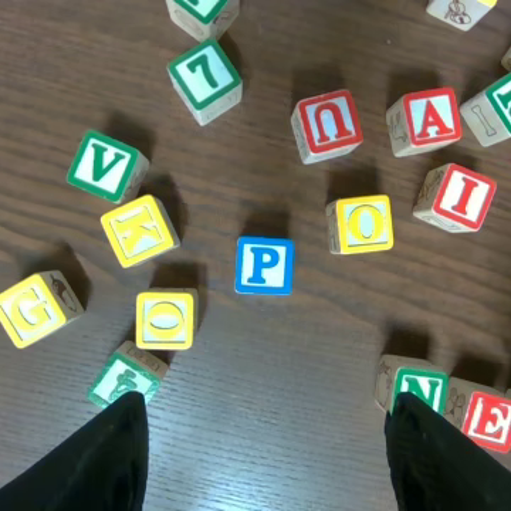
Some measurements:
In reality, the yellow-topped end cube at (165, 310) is 0.031 metres wide.
